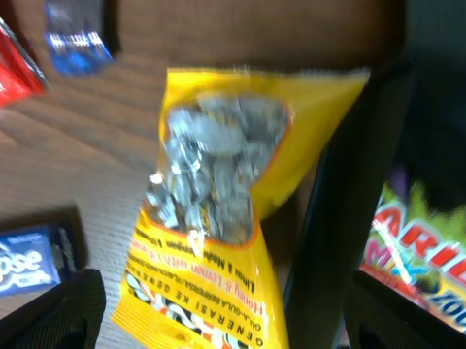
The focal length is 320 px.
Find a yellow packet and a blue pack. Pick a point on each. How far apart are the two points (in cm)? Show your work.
Yellow packet: at (249, 121), depth ~ 13.0 cm
Blue pack: at (16, 262), depth ~ 18.4 cm
Offset in the image plane ~ 15.2 cm
Depth offset = 18.4 - 13.0 = 5.4 cm
Distance = sqrt(offset in the image plane**2 + depth offset**2) = sqrt(15.2**2 + 5.4**2) = 16.1 cm
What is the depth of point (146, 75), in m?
0.190
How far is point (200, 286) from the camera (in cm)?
14.3
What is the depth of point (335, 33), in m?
0.178
